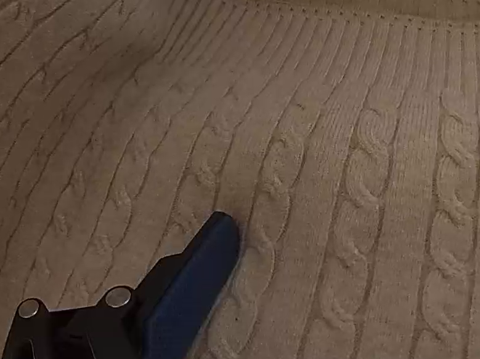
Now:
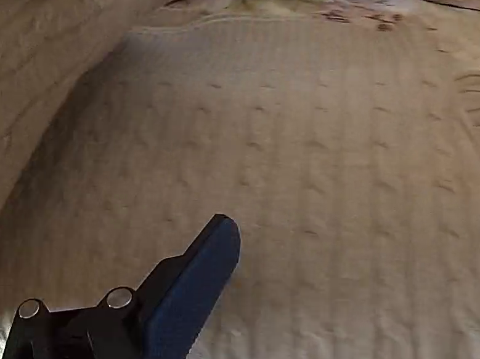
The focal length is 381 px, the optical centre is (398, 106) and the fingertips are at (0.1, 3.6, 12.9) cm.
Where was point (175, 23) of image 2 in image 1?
[456, 15]
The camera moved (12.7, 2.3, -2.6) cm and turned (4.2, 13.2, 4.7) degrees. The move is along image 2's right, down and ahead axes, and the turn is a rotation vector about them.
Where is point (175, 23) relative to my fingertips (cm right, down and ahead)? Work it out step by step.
In image 1: (456, 15)
Lens distortion: too large to triangulate
Depth ~ 20.5 cm
Right of the camera ~ -13.9 cm
Down from the camera ~ -5.2 cm
From the fingertips = (right, down, depth) - fingertips = (-13.9, -5.2, 20.5) - (0.1, 3.6, 12.9) = (-14.0, -8.8, 7.6) cm
Would closing now pinch that exact spot? no
